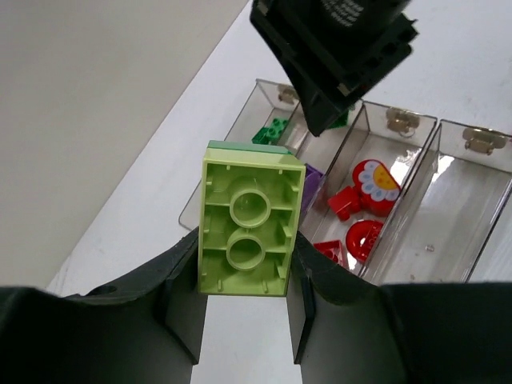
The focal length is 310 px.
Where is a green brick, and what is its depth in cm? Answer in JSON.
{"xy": [251, 188], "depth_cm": 10.0}
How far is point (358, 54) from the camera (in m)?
0.206
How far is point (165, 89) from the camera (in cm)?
55.8
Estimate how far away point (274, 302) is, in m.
0.385
